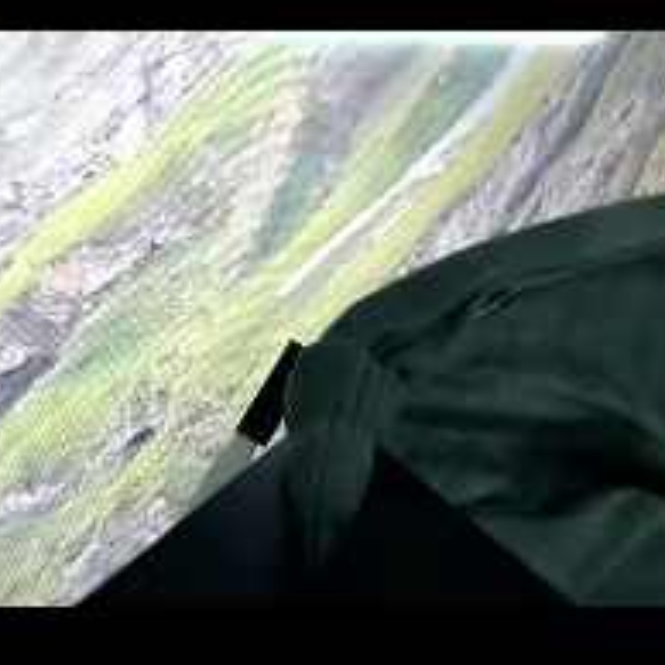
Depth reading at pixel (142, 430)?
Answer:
30.1 centimeters
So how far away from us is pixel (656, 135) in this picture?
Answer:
34.1 centimeters
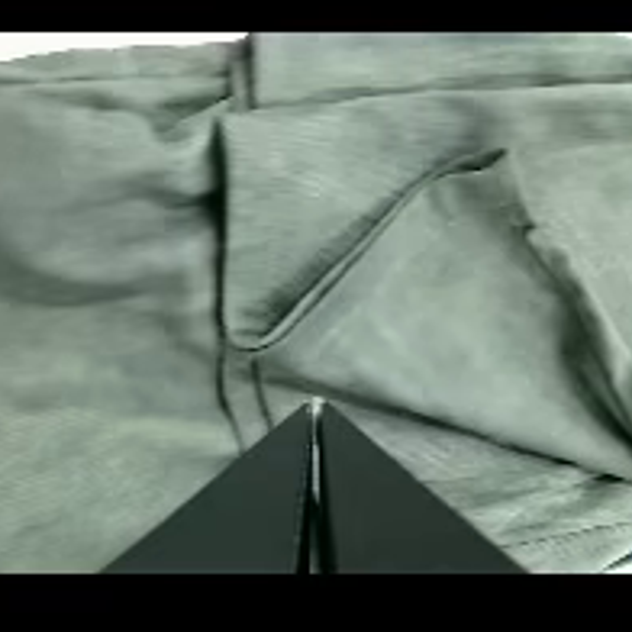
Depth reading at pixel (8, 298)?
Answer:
26.0 centimeters
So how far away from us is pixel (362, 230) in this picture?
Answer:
30.4 centimeters
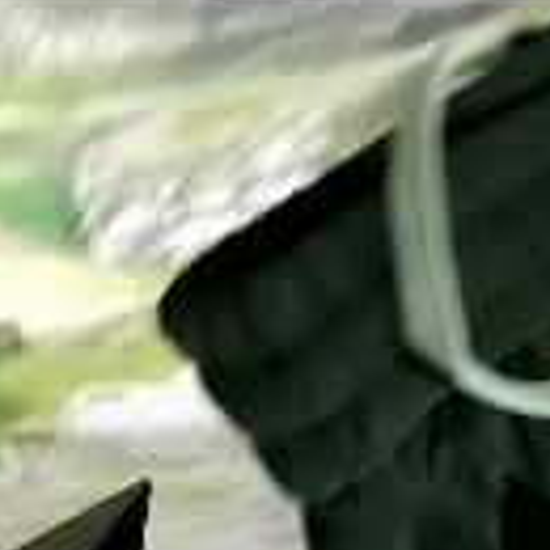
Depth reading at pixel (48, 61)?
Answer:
21.7 centimeters
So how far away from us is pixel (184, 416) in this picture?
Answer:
24.3 centimeters
